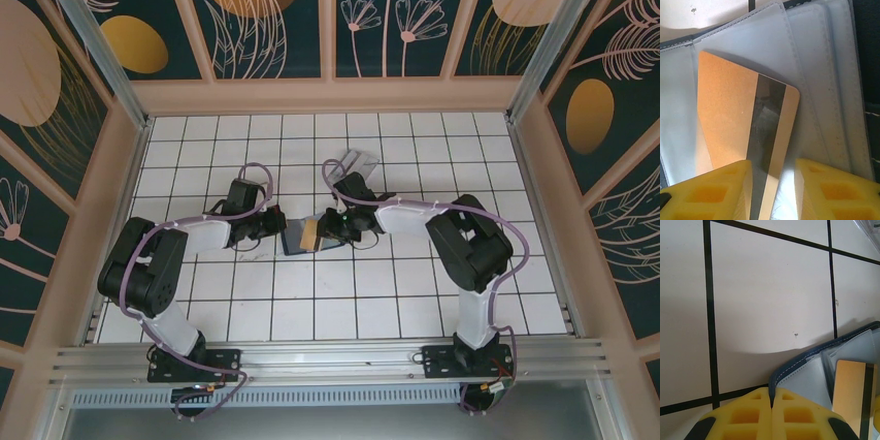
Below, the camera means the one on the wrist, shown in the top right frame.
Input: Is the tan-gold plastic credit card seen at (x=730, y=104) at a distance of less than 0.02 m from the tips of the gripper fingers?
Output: No
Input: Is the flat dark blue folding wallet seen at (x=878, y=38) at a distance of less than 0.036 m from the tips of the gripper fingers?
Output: No
